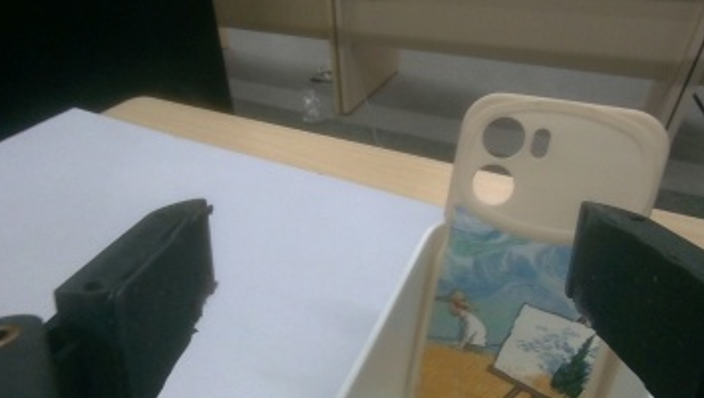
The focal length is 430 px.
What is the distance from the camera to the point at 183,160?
0.466 metres

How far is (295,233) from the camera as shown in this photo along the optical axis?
36.6 centimetres

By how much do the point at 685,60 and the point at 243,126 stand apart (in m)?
1.329

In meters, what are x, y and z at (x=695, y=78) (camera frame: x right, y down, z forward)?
(1.003, -0.352, 1.252)

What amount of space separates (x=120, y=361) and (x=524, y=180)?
0.170 metres

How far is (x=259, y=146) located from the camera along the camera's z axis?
51.6 centimetres

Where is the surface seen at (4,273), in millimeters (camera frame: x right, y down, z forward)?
(-279, 60, 344)

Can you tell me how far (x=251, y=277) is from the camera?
329 millimetres

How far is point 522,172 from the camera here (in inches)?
7.45

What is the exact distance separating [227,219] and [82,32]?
3.567ft

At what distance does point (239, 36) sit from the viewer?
2.768m

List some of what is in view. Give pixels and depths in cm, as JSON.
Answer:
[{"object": "long white bin", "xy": [372, 361], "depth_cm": 16.9}, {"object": "cream phone case", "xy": [535, 281], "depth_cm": 19.2}]

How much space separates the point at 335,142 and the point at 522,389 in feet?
1.200

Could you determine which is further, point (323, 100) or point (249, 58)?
point (249, 58)

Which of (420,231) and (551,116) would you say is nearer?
(551,116)

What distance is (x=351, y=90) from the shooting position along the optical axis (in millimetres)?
1897

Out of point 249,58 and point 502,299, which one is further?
point 249,58

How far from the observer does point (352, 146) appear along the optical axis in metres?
0.506
